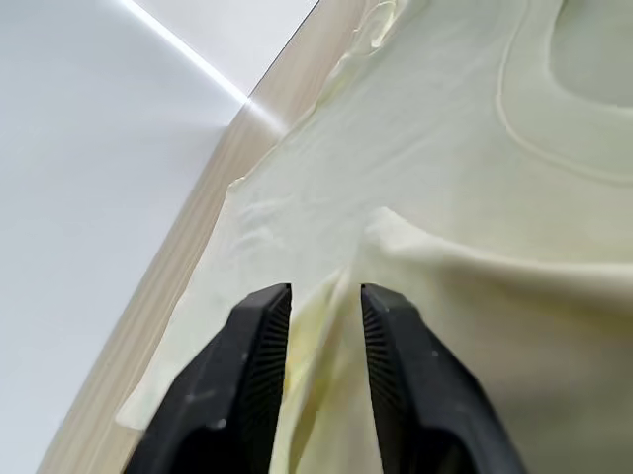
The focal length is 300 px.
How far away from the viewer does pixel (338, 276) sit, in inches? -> 6.1 in or so.
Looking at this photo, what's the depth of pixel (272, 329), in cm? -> 7.5 cm from the camera.
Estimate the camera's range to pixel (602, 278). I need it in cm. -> Approximately 7.7 cm.
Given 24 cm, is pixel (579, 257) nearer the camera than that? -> yes
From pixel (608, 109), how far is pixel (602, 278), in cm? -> About 8.0 cm, straight-line.
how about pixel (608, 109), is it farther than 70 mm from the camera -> yes
